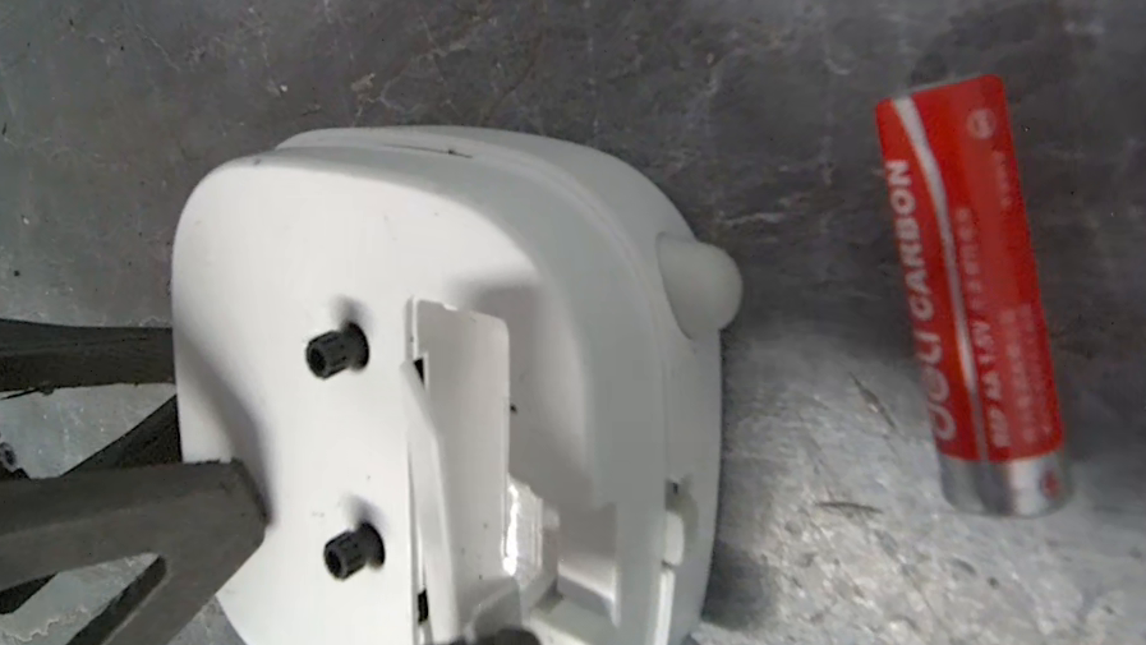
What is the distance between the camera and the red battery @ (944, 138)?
9.7cm
